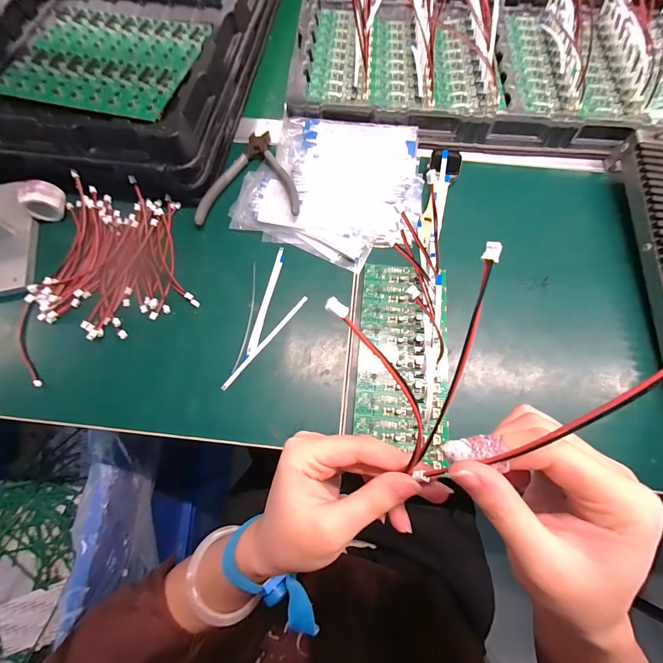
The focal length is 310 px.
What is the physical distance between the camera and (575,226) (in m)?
0.345

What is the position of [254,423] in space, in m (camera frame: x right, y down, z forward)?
(-0.070, 0.084, 0.286)

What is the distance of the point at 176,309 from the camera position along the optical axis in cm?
31.4

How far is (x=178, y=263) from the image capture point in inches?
13.05

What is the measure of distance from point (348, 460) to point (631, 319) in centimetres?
33.8

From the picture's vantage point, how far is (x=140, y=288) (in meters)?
0.318

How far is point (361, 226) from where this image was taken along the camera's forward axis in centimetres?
33.3

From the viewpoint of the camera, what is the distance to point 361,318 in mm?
309

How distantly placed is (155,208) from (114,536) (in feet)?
1.366

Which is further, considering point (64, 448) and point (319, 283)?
point (64, 448)

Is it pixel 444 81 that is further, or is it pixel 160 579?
pixel 444 81

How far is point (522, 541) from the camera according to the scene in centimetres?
12.5

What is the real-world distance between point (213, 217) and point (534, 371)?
0.368 meters

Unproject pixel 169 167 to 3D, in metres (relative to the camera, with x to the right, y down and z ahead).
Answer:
(-0.162, -0.164, 0.311)

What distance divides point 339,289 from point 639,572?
0.270 m

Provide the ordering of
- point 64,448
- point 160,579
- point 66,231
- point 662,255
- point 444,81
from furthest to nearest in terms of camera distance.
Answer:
point 64,448
point 444,81
point 66,231
point 662,255
point 160,579

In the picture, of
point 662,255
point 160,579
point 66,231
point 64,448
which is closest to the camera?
point 160,579

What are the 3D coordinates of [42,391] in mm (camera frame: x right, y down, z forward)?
(-264, 55, 285)

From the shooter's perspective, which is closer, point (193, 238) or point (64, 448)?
point (193, 238)

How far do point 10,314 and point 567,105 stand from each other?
657 millimetres

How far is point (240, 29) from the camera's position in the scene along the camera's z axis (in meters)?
0.371

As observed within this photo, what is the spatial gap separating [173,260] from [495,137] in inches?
15.69

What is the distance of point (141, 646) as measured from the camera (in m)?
0.231
